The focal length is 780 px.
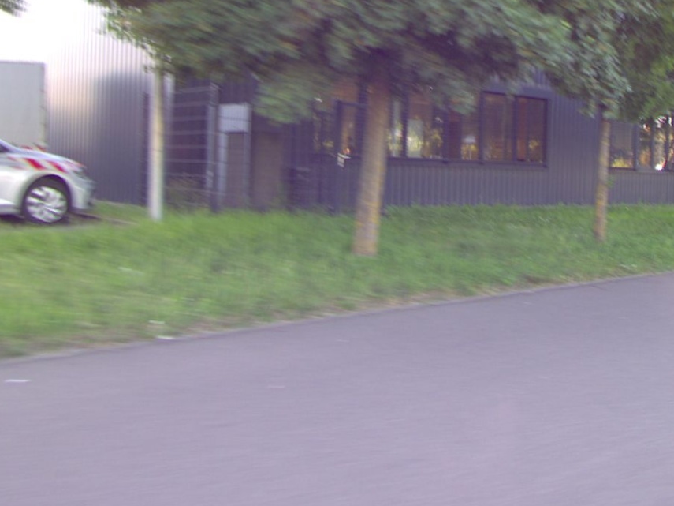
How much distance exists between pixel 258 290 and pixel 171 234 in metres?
2.11

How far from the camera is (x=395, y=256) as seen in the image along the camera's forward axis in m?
8.59

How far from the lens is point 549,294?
8.11m

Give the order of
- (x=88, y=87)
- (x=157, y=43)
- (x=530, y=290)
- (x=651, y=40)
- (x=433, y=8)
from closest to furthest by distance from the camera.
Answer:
(x=433, y=8)
(x=157, y=43)
(x=530, y=290)
(x=651, y=40)
(x=88, y=87)

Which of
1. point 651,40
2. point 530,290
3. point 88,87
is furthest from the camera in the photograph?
point 88,87

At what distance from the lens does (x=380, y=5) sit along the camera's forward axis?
20.2ft

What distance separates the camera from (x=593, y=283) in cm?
896

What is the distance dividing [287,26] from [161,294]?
235 cm

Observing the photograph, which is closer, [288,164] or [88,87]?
[288,164]

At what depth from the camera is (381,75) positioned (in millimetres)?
8586

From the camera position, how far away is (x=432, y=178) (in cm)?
1683

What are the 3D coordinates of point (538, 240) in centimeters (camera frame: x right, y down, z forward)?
(291, -18, 1119)

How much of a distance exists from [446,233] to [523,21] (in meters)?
5.41

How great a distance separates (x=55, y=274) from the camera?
672 centimetres

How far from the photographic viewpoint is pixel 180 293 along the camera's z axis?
665 cm

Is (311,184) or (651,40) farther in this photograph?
(311,184)

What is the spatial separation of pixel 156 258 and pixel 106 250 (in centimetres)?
49

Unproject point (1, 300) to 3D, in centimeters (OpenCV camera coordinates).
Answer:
(-247, 33, 591)

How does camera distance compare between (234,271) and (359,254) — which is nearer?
(234,271)

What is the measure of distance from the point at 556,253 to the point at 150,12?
616 cm

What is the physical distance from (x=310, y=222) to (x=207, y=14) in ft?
12.9

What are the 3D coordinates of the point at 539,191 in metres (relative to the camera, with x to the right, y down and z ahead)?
(5.07, -1.47, 19.30)

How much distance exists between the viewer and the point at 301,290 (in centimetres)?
722
